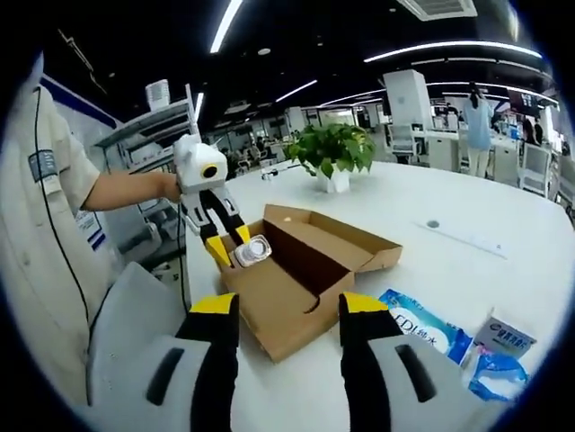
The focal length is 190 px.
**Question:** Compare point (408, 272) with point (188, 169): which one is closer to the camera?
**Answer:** point (188, 169)

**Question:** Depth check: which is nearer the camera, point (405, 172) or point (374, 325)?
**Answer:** point (374, 325)

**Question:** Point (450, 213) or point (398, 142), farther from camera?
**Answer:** point (398, 142)

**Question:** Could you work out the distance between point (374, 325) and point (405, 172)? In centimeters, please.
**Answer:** roughly 98.1 centimeters

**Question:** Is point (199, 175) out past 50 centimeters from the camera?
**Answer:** no

